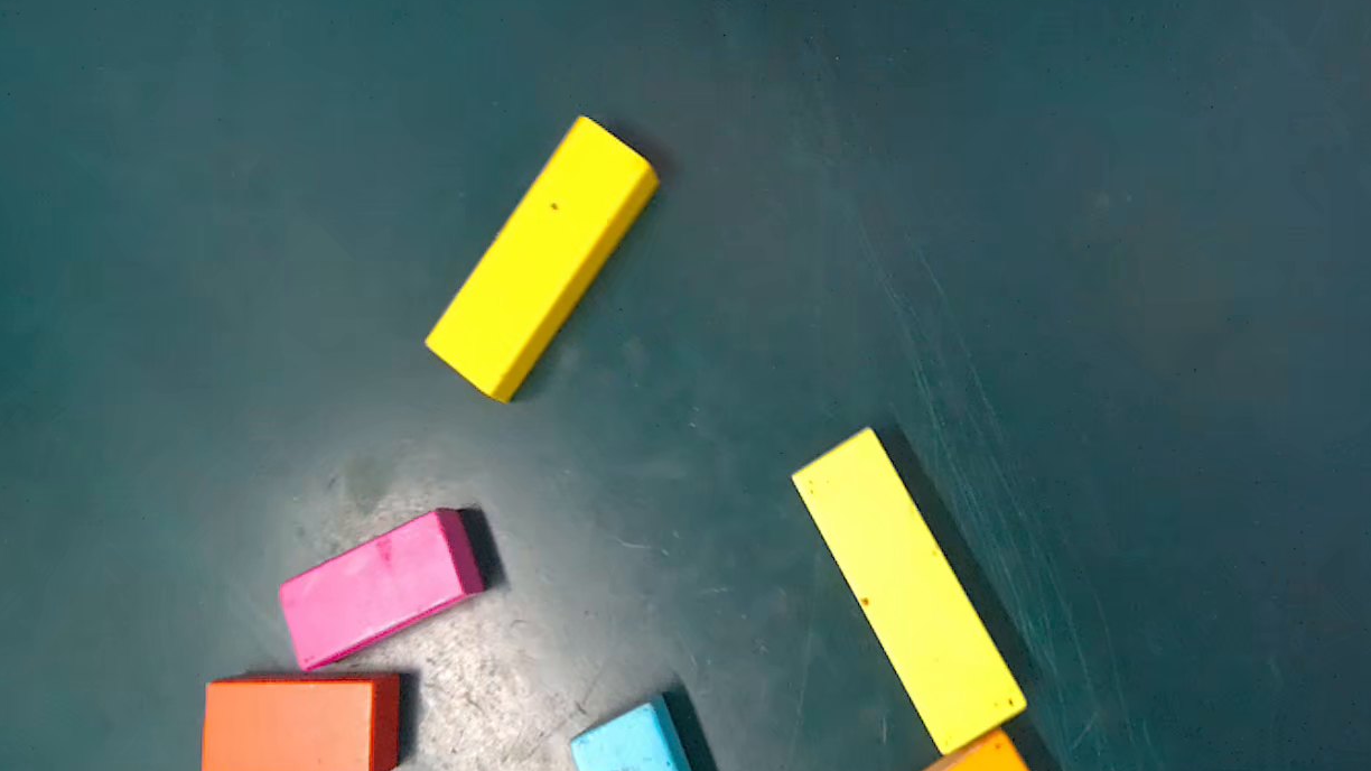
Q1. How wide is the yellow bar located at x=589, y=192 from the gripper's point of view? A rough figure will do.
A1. ~3 centimetres

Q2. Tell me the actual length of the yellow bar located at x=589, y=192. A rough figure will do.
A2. ~9 centimetres

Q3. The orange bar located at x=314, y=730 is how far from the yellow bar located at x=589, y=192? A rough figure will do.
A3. ~19 centimetres

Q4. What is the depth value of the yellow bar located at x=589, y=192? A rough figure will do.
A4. ~26 centimetres

